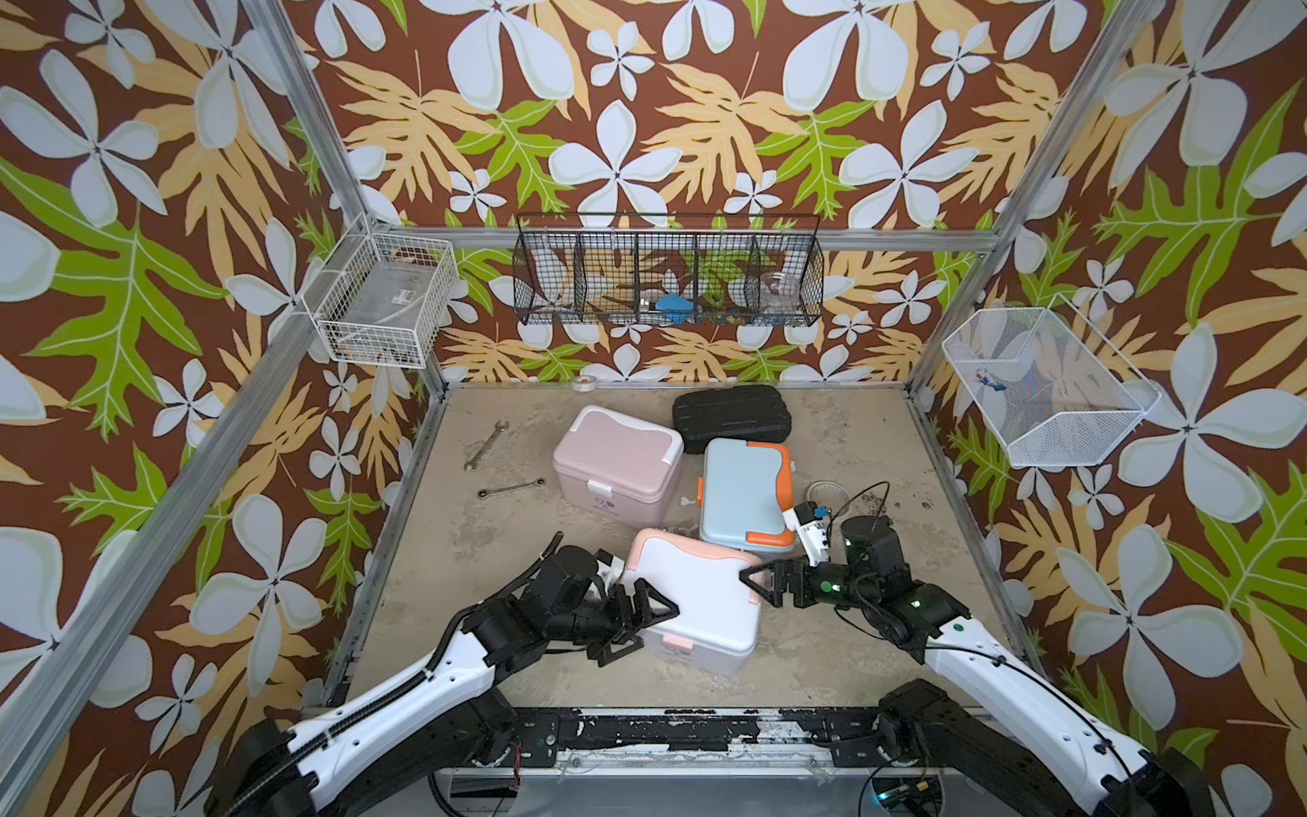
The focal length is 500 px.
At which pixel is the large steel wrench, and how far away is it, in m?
(469, 466), 1.085 m
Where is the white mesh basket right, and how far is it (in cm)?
(1052, 387), 83.5 cm
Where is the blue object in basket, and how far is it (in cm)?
(676, 308), 96.0 cm
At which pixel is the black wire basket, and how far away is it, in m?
(768, 269), 0.989 m
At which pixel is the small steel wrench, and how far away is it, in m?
(482, 495), 1.032 m
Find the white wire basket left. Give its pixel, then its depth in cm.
(383, 299), 87.2 cm
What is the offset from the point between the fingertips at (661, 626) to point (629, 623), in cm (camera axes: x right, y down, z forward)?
-4.4, -3.6, -8.6
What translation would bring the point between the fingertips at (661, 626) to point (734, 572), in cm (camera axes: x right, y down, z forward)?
11.4, -7.3, 2.7
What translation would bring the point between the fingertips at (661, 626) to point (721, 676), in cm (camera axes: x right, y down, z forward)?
10.0, 11.2, 7.8
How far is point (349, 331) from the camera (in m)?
0.77
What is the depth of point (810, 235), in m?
0.93
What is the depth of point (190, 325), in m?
0.58
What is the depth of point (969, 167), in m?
0.87
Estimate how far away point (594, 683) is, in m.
0.81
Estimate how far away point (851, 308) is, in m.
1.10
